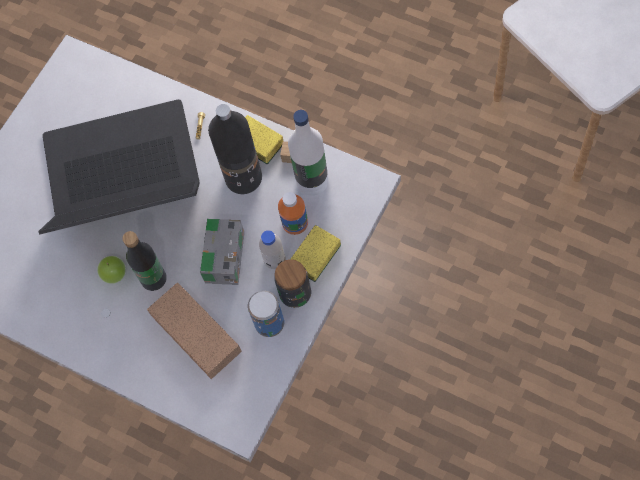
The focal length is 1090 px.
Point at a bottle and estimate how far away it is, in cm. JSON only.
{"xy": [235, 150], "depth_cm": 233.6}
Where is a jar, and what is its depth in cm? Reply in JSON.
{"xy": [292, 283], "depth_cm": 230.4}
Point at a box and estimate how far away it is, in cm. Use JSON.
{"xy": [194, 330], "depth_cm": 235.8}
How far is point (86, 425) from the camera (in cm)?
326.7
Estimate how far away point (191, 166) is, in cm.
255.5
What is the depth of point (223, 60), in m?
3.741
